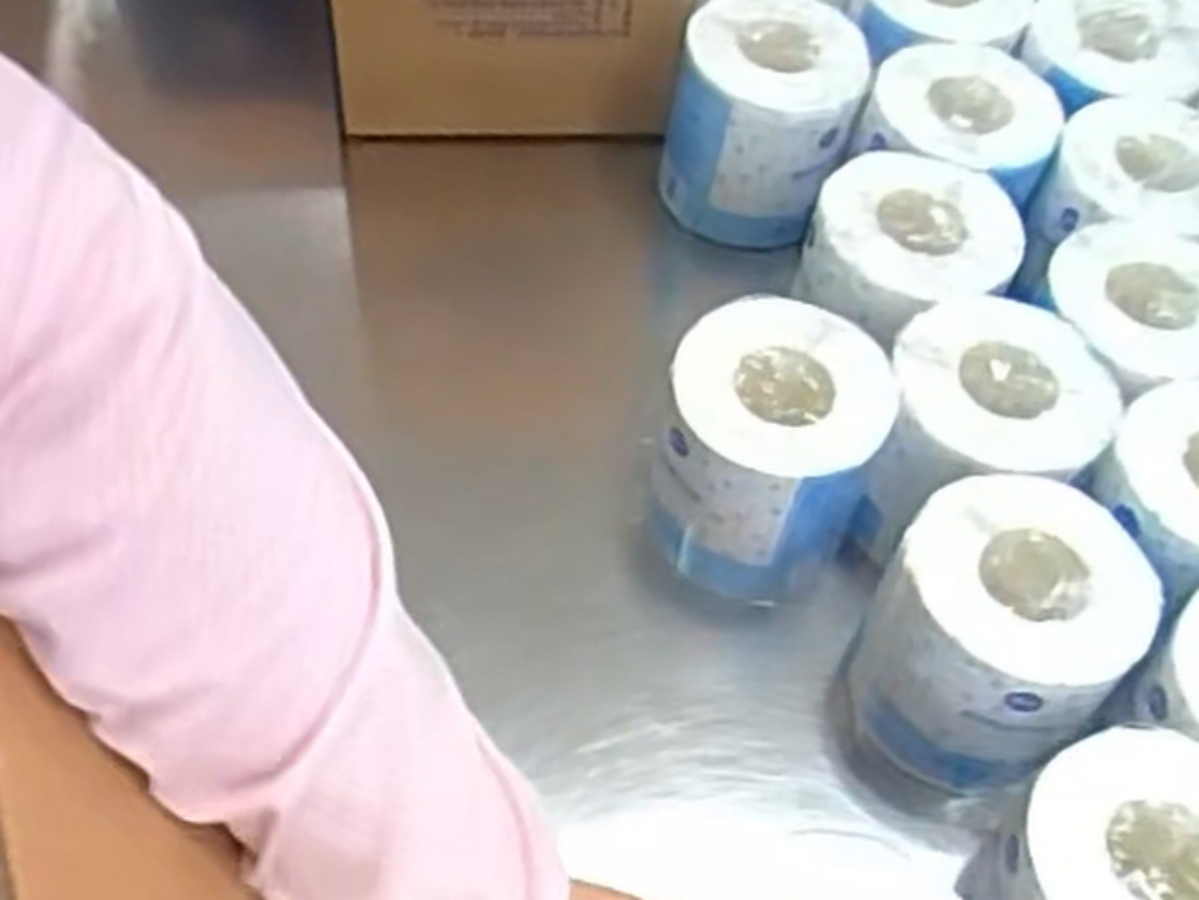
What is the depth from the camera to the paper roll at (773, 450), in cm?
67.4
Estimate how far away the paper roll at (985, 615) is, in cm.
61.0
